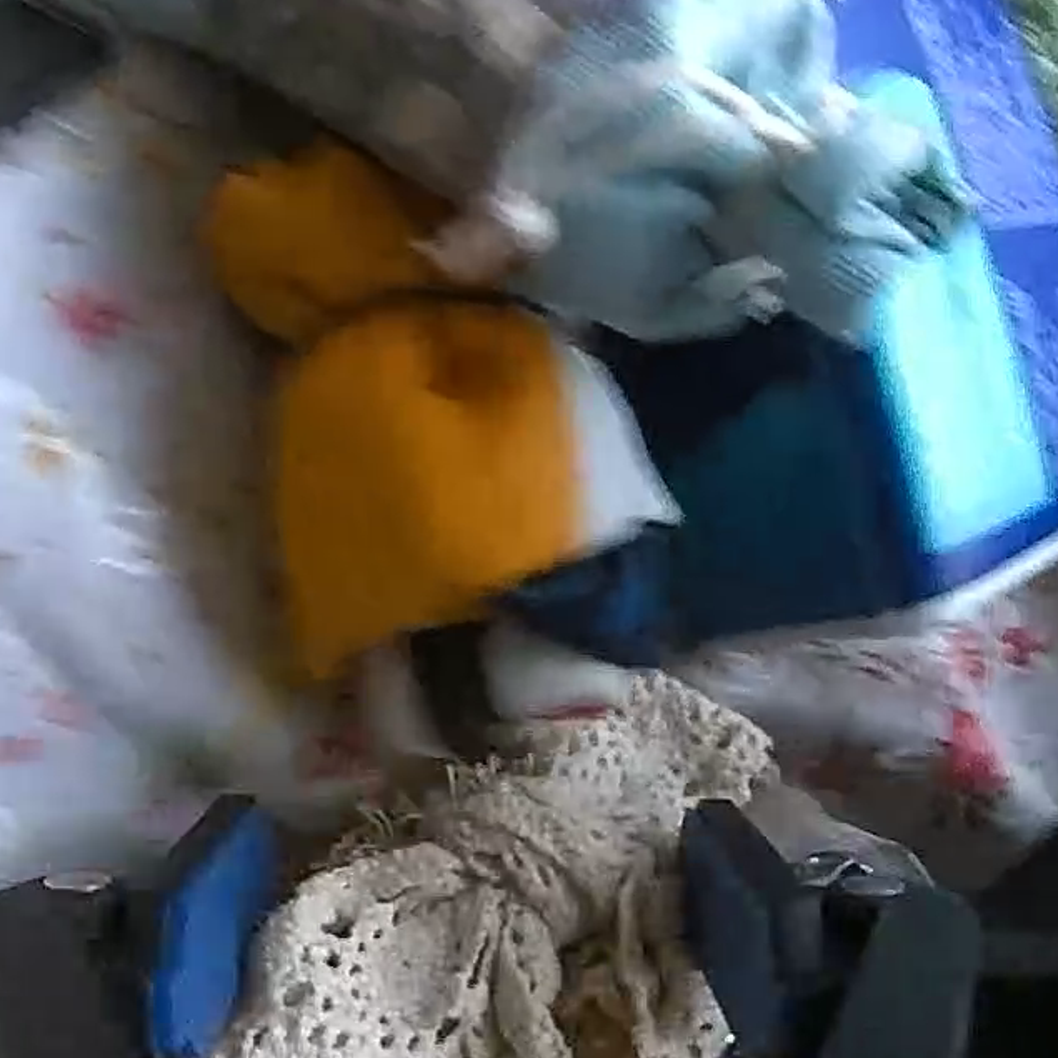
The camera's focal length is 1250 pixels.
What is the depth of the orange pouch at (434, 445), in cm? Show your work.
True span ≈ 6.2 cm
Opposite edges: (375, 163), (471, 619)
Span in the image = √((471 - 375)² + (619 - 163)²) = 466 px
Depth = focal length × true span / span in the image = 1250 × 6.2 / 466 = 16.6 cm
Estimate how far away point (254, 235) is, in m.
0.169
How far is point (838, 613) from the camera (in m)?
0.200
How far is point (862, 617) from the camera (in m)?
0.197
